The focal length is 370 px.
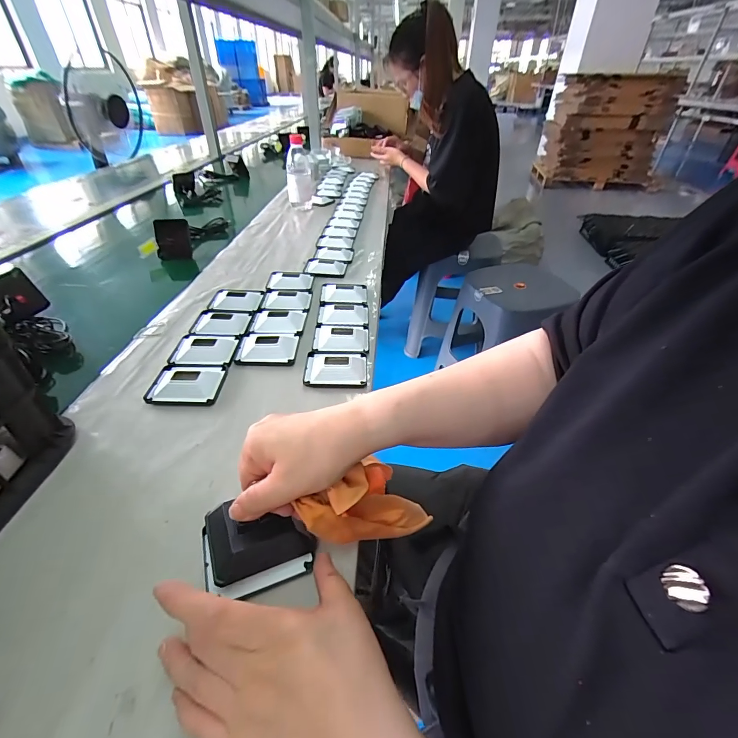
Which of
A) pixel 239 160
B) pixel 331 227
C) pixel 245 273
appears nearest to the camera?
pixel 245 273

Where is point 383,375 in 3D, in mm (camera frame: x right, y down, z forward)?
(65, 28, 1693)

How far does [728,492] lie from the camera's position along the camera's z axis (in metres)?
0.135

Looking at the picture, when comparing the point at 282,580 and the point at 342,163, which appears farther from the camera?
the point at 342,163

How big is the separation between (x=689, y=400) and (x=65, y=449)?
1.575ft

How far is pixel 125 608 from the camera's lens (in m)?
0.267

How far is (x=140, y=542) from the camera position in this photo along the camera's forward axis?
301 mm

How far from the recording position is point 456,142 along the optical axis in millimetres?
1406

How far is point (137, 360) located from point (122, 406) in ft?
0.286

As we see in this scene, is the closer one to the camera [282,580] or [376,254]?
[282,580]

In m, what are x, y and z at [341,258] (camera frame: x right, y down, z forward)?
(-0.057, -0.228, 0.762)

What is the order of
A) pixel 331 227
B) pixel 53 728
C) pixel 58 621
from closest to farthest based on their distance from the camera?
pixel 53 728
pixel 58 621
pixel 331 227

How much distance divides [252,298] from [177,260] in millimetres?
274

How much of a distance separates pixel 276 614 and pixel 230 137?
2831mm

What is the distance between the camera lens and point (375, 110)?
5.876 ft

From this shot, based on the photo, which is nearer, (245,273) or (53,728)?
(53,728)

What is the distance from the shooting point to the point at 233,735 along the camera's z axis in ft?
0.663

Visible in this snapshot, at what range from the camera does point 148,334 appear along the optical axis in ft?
1.754

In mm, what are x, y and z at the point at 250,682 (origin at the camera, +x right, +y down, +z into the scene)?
(-66, 173, 204)

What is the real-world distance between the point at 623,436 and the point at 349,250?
709 millimetres

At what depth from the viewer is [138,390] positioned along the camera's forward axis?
446 millimetres

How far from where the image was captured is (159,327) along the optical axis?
1.773ft

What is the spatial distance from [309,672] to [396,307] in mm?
2003
